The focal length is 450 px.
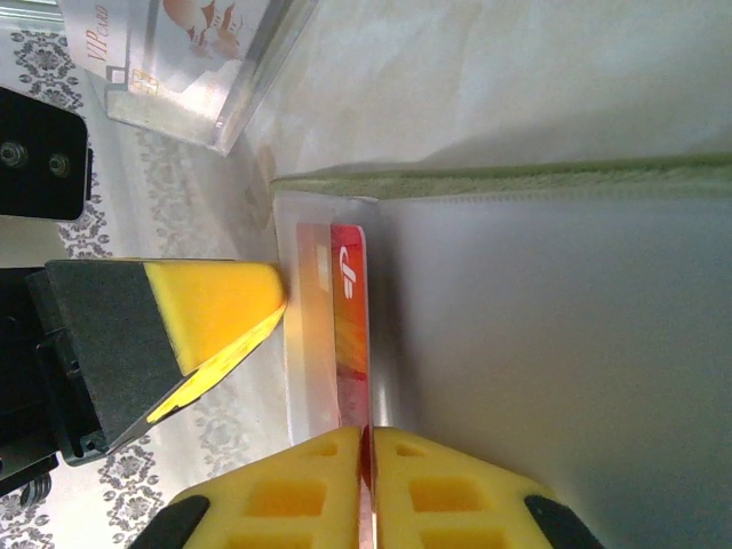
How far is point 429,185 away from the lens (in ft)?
0.287

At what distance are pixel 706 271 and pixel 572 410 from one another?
0.089 feet

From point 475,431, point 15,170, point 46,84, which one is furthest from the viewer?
point 46,84

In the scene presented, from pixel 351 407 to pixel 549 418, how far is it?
2.05 inches

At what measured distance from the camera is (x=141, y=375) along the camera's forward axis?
0.127m

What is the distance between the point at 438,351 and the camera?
0.084 metres

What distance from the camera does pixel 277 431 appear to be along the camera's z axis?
0.211 m

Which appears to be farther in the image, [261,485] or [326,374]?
[326,374]

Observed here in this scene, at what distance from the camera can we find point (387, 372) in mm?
102

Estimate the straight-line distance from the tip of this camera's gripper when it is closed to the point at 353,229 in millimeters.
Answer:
47

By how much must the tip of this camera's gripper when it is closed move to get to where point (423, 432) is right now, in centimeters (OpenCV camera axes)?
(1.1, -0.3, 0.1)

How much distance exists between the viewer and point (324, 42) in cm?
11.5

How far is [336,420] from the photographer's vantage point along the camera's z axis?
11.8cm

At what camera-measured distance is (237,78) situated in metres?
0.150

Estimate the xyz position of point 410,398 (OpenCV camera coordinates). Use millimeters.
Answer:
(9, 25, 95)

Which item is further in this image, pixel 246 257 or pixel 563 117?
pixel 246 257

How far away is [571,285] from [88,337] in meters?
0.126

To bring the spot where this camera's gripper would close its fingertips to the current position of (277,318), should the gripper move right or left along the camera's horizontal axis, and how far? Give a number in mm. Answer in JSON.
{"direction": "left", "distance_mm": 31}

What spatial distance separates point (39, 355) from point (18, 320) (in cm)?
1.2

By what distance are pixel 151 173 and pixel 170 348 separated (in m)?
0.338

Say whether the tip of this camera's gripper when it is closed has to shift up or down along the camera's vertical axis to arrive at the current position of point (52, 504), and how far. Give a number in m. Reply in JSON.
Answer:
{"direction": "down", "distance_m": 0.260}

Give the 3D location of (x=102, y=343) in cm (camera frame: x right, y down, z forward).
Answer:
(-7.5, 1.8, 12.7)

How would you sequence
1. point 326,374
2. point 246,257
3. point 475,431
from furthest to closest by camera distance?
point 246,257
point 326,374
point 475,431

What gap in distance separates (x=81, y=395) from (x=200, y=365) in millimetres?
45

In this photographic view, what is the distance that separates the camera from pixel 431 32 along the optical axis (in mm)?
83

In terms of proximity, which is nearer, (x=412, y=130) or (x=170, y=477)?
(x=412, y=130)

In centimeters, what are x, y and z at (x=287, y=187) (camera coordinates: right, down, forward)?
(-2.6, -3.0, 14.6)
